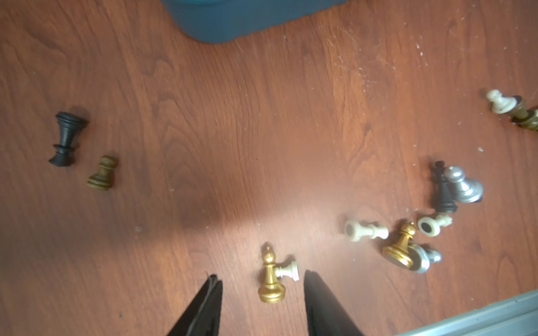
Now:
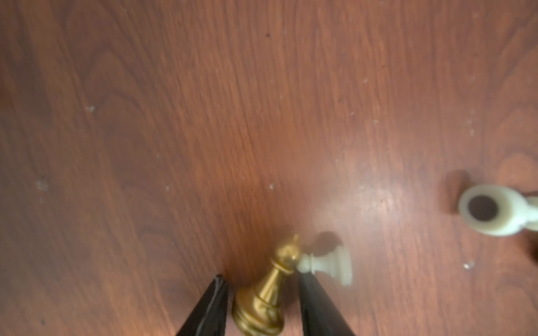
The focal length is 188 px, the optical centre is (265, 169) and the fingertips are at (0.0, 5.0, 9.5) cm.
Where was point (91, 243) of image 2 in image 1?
[161, 260]
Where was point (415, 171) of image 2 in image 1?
[323, 214]
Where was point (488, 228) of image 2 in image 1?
[351, 239]
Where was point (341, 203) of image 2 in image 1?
[292, 231]
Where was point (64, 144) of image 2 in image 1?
[155, 207]
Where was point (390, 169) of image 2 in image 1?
[312, 214]
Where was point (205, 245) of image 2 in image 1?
[225, 257]
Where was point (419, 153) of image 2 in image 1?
[324, 206]
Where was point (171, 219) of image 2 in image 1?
[207, 244]
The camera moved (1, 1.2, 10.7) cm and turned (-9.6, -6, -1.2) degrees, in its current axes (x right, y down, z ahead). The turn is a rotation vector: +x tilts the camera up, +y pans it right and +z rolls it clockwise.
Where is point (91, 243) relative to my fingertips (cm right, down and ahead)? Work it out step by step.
In image 1: (161, 260)
Lens distortion: small
Corrected for the turn = (161, 260) rotated by (9.6, 6, 1.2) degrees = (189, 219)
Parallax in x = 189 - 91 = 98 px
Pixels from centre = 189 - 265 = -76 px
Depth = (focal length * move right - pixels from centre * move ahead) / parallax = (188 * 1 - (-76) * 10.7) / 98 = (188 - (-813.2)) / 98 = 1001.2 / 98 = 10.2 cm
Right of the camera: about -9.5 cm
Down from the camera: about 3.7 cm
Offset = (right, down, depth) - fingertips = (-9.5, 3.7, 10.2) - (0.0, 5.0, 9.5) = (-9.5, -1.3, 0.7) cm
Between the fingers? no
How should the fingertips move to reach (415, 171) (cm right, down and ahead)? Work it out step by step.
In image 1: (323, 214)
Lens distortion: small
Corrected for the turn = (323, 214) rotated by (9.6, 6, 1.2) degrees = (343, 184)
Parallax in x = 343 - 415 = -72 px
Pixels from centre = 343 - 265 = 78 px
Depth = (focal length * move right - pixels from centre * move ahead) / parallax = (188 * 1 - 78 * 10.7) / (-72) = (188 - 834.6) / (-72) = -646.6 / (-72) = 9.0 cm
Right of the camera = (x - centre x) * depth / focal length = (415 - 265) * 9.0 / 188 = 7.2 cm
Down from the camera = (y - centre y) * depth / focal length = (171 - 169) * 9.0 / 188 = 0.1 cm
Offset = (right, down, depth) - fingertips = (7.2, 0.1, 9.0) - (0.0, 5.0, 9.5) = (7.2, -4.9, -0.5) cm
Between the fingers? no
